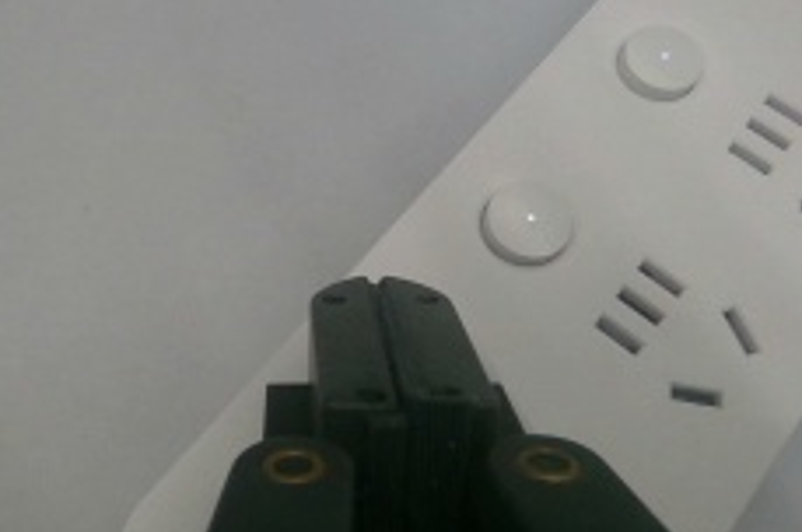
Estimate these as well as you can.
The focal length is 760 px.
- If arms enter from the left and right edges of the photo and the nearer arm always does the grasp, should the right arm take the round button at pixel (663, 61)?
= yes
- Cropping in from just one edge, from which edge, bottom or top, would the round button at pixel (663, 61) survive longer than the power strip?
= bottom
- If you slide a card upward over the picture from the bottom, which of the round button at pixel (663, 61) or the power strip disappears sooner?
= the power strip
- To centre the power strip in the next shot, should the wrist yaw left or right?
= right
